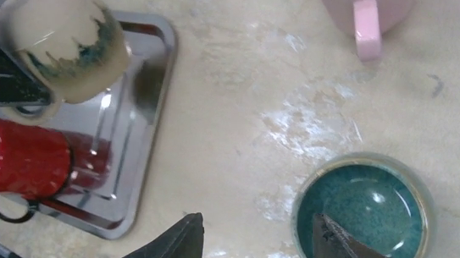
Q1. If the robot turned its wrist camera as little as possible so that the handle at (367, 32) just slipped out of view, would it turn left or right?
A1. Left

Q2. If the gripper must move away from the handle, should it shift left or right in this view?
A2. Left

